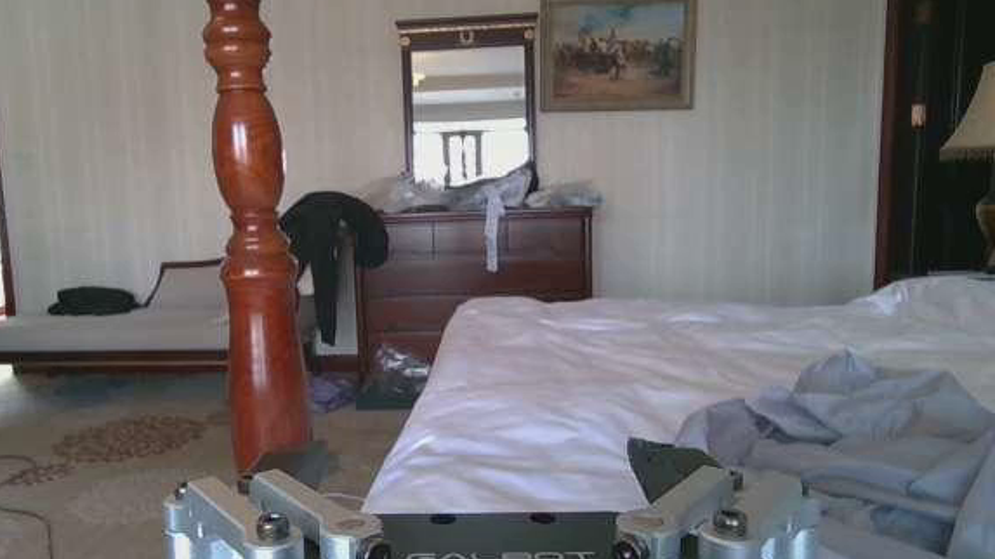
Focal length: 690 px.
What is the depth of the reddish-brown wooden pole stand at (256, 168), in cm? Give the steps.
Actual size ≈ 7.2 cm
Endpoints: (216, 172), (282, 166)
Size in pixels = √((282 − 216)² + (172 − 166)²) = 66 px
Distance = focal length × actual size ÷ size in pixels = 690 × 7.2 ÷ 66 = 75.3 cm
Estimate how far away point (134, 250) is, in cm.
396.5
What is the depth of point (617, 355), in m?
1.214
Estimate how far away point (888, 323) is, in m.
1.481
